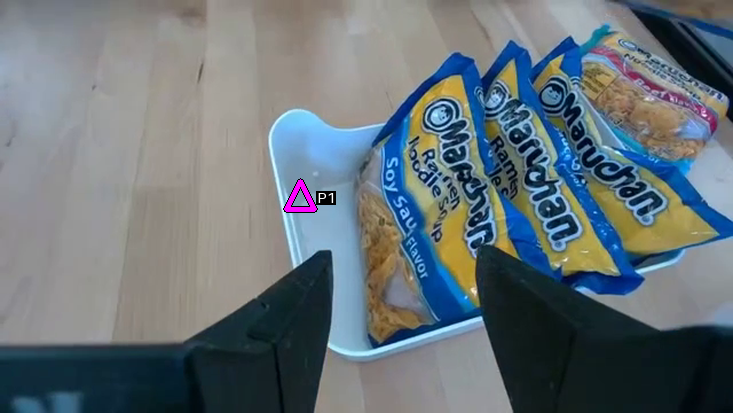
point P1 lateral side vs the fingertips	left
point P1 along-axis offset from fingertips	156 mm
